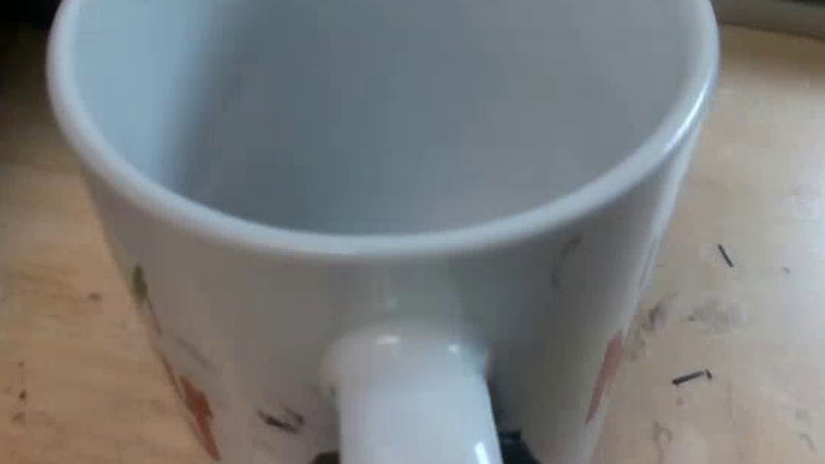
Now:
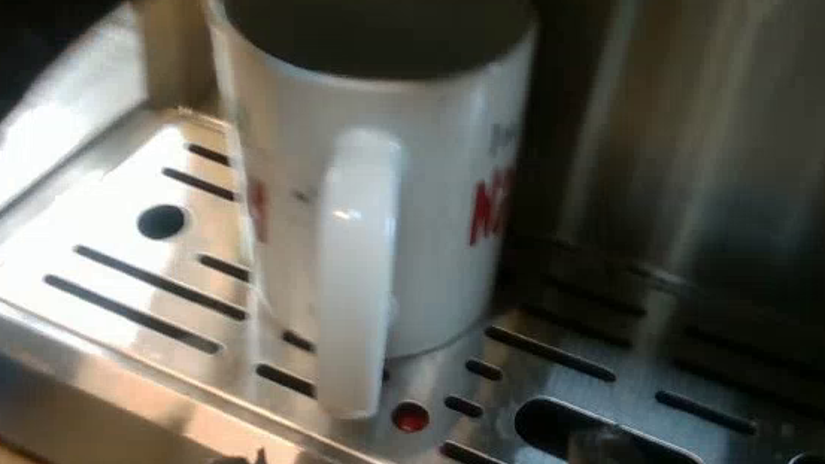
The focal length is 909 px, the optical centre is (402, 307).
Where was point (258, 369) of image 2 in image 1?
out of view
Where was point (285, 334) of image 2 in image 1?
out of view
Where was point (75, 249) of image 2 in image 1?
out of view
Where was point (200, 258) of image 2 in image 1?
out of view
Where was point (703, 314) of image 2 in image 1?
out of view
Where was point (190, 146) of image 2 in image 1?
out of view
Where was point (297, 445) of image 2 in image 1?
out of view
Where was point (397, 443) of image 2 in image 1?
out of view
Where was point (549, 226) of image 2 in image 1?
out of view
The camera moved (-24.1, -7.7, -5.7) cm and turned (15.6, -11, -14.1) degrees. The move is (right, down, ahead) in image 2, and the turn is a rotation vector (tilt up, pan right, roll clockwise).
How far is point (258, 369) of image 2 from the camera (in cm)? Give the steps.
In image 1: out of view, so can't triangulate
Depth ≈ 28.4 cm
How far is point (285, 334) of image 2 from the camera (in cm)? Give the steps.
In image 1: out of view, so can't triangulate
Depth ≈ 29.1 cm
